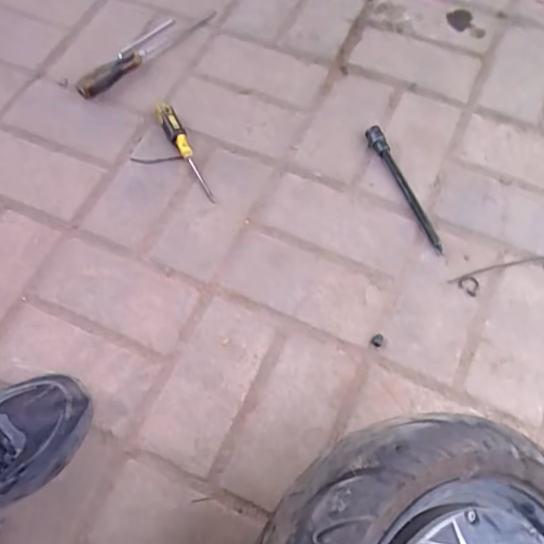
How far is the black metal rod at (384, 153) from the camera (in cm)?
66.2
